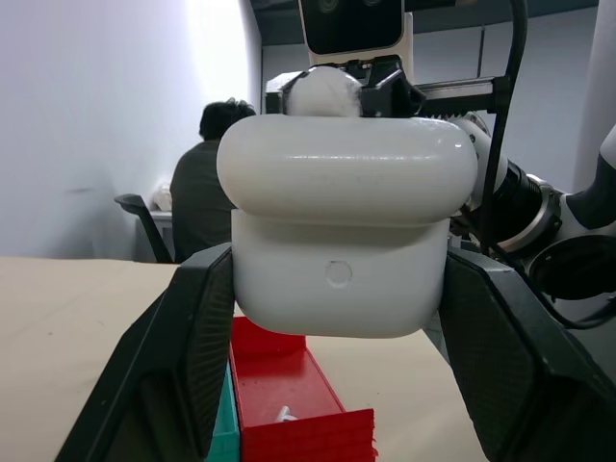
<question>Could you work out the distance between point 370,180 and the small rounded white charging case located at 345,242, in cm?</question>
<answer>1.7</answer>
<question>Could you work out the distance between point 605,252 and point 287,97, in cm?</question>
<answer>28.3</answer>
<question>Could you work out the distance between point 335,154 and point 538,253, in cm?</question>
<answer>27.2</answer>
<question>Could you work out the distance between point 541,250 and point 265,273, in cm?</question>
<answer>27.0</answer>
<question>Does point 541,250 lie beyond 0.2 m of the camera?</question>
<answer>yep</answer>
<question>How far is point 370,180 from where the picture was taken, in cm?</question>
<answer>7.3</answer>
